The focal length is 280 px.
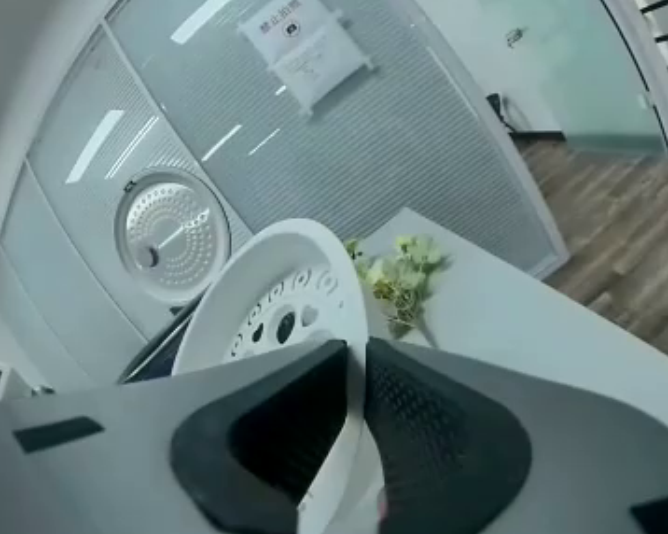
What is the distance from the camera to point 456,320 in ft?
1.17

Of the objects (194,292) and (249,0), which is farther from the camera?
(249,0)

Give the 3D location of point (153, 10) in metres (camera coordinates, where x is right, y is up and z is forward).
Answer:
(-0.883, 1.121, 0.845)

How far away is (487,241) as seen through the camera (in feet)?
3.77

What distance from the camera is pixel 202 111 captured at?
1034mm

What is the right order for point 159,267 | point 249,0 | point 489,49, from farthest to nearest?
point 489,49, point 249,0, point 159,267

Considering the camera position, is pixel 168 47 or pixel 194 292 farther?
pixel 168 47

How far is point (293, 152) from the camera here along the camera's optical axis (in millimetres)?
1074

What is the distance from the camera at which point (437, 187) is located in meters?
1.07

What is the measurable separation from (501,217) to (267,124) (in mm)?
1079

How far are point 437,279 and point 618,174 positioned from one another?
165.5 cm

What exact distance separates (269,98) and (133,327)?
1613mm

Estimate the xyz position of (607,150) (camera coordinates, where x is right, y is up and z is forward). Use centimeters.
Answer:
(182.6, 67.5, 127.6)

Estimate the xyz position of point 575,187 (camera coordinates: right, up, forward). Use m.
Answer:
(1.498, 0.419, 1.345)

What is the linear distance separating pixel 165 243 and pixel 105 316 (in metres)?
1.69

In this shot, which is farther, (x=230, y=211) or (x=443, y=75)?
(x=230, y=211)

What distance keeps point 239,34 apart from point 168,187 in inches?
34.73

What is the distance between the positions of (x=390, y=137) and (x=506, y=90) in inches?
75.04

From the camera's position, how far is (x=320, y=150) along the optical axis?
106.0cm

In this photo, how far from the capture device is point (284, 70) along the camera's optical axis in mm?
921

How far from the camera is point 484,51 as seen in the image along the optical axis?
1713 mm

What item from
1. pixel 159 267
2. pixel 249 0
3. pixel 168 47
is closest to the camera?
pixel 159 267

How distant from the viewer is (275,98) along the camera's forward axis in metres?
0.98
